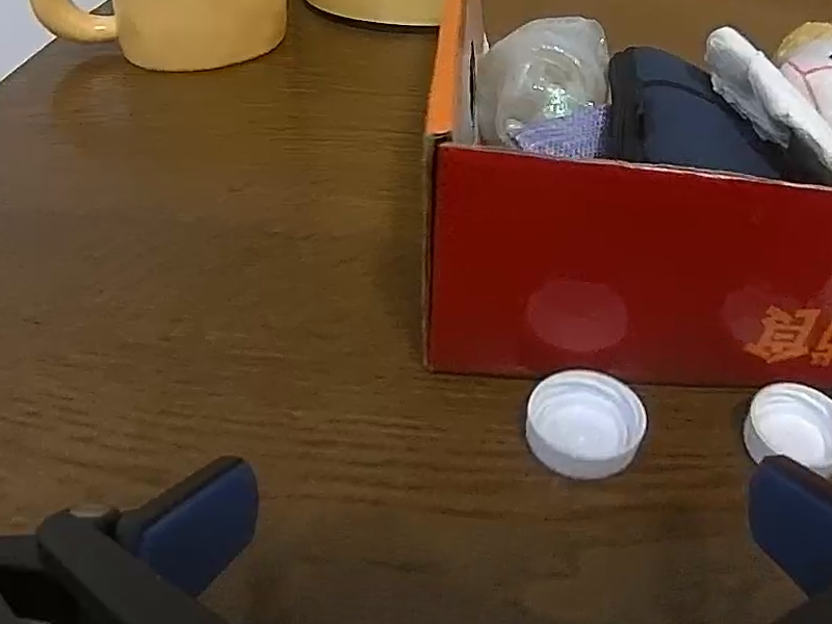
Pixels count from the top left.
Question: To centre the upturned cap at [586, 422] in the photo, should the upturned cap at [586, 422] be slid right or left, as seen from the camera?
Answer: left

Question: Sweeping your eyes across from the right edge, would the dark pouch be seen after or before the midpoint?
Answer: before

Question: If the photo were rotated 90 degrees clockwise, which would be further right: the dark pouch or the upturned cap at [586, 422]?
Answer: the dark pouch

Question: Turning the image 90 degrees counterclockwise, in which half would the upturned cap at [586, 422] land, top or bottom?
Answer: top

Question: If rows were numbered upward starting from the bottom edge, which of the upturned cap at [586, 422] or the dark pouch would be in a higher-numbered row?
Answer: the dark pouch

